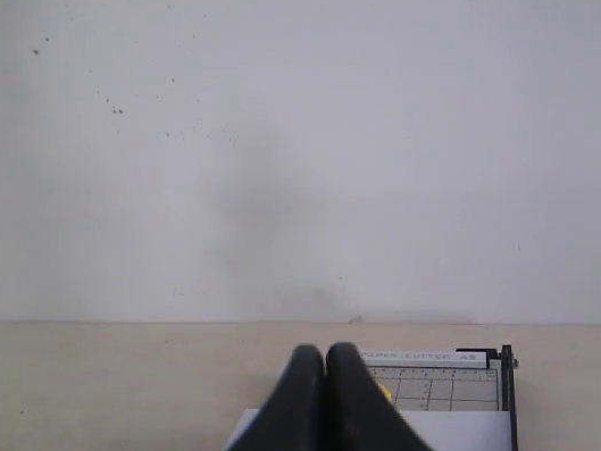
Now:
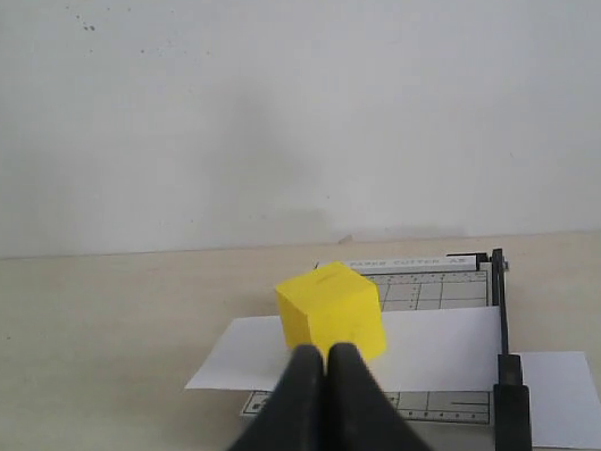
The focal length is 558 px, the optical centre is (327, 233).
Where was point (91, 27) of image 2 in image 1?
[119, 111]
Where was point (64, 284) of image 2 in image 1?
[77, 354]
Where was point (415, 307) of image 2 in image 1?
[426, 407]
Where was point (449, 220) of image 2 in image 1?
[458, 307]
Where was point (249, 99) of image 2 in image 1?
[268, 184]
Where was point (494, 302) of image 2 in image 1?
[504, 405]
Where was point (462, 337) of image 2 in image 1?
[474, 445]
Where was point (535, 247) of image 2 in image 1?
[543, 339]
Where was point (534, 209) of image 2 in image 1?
[541, 300]
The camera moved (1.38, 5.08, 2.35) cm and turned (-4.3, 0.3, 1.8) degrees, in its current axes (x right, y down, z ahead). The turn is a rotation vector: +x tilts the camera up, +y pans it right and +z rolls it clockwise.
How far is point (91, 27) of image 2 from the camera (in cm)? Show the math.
Match in image 1: (119, 111)
Lens distortion: small
Without the rotation = (119, 111) rotated by (4.3, -0.3, -1.8) degrees = (107, 73)
Disparity in y = 73 - 27 = 46 px
Pixels from centre = 73 - 233 = -160 px
Depth = (focal length * move down - pixels from centre * move ahead) / disparity = (558 * 5.08 - (-160) * 2.35) / 46 = (2834.64 - (-376)) / 46 = 3210.64 / 46 = 69.8 cm
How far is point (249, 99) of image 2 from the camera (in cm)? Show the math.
Match in image 1: (268, 184)
Lens distortion: small
Without the rotation = (268, 184) rotated by (4.3, -0.3, -1.8) degrees = (262, 143)
Disparity in y = 143 - 99 = 44 px
Pixels from centre = 143 - 233 = -90 px
Depth = (focal length * move down - pixels from centre * move ahead) / disparity = (558 * 5.08 - (-90) * 2.35) / 44 = (2834.64 - (-211.5)) / 44 = 3046.14 / 44 = 69.2 cm
